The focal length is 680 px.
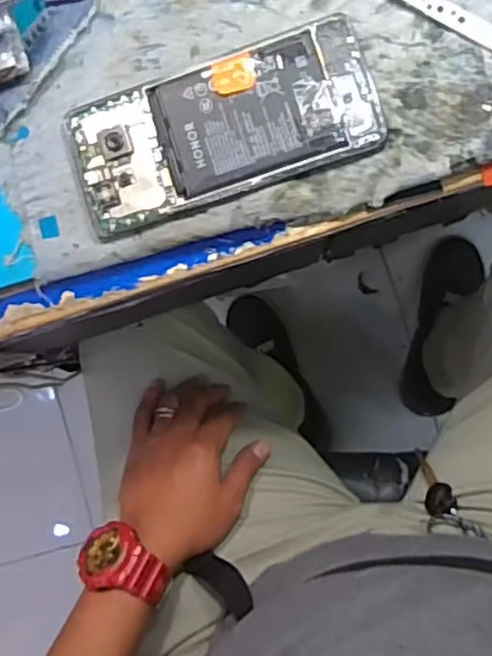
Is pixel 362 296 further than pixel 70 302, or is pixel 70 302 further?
pixel 362 296

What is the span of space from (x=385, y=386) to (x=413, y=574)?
734mm

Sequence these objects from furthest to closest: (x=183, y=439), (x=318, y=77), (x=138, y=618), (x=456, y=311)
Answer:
(x=456, y=311) > (x=183, y=439) > (x=138, y=618) > (x=318, y=77)

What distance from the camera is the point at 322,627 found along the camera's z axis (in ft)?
1.373

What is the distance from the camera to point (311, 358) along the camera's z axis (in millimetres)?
1177

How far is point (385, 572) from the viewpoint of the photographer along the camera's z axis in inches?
17.75

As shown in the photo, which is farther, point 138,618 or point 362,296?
point 362,296

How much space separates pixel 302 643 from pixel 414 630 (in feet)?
0.211

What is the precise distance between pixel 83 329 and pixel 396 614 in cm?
32.4

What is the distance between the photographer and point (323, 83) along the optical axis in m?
0.347

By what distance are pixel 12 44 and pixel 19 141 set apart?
0.052 meters

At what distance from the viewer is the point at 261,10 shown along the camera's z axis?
14.05 inches

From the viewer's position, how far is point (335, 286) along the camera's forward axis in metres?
1.159

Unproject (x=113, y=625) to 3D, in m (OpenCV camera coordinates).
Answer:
(-0.096, 0.211, 0.499)

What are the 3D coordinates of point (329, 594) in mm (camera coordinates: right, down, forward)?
(52, 168, 451)

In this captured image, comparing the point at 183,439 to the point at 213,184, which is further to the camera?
the point at 183,439

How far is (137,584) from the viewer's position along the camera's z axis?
1.667 ft

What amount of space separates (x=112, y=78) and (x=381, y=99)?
146 millimetres

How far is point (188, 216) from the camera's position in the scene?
1.175ft

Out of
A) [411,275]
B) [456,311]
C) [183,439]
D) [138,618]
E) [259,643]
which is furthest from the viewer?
[411,275]

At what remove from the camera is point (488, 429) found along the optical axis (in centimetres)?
60.6

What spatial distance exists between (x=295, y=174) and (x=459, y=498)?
361 mm

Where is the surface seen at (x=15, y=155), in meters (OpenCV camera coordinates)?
(-0.130, -0.097, 0.369)
